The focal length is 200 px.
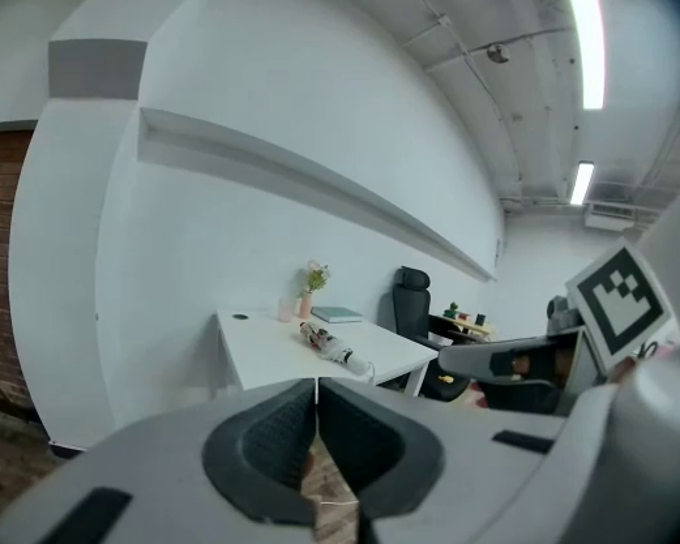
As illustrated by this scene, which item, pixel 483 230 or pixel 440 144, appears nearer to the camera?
pixel 440 144

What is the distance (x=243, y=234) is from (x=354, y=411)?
903mm

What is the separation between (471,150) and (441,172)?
1.371 m

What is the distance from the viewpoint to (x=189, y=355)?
703 mm

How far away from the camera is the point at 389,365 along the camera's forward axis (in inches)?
24.50

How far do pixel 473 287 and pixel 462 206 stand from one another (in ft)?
5.393

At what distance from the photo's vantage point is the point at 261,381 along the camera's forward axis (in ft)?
1.263

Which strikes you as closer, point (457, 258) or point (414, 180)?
point (414, 180)

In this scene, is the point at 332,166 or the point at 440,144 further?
the point at 440,144

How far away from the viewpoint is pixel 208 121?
1.753 feet

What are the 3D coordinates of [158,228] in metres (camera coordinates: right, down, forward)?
(-0.724, -0.184, 0.590)

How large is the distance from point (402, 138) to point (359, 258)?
0.933 meters

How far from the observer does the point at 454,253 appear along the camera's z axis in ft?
7.487

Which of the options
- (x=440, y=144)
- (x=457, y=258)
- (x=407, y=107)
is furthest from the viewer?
(x=457, y=258)

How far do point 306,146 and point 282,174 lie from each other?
0.187 m

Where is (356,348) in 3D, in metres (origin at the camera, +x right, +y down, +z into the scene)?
(0.068, 0.289, 0.714)

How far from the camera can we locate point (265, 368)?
1.457 ft

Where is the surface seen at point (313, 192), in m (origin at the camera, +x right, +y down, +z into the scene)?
(-0.136, -0.440, 1.034)

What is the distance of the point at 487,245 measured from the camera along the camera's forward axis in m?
2.979

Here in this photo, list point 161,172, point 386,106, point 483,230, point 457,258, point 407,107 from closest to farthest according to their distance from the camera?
point 161,172 → point 386,106 → point 407,107 → point 457,258 → point 483,230

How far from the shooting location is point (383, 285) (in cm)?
148.3

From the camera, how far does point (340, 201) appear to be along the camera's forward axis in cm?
115.0

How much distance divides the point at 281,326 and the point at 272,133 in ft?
2.688
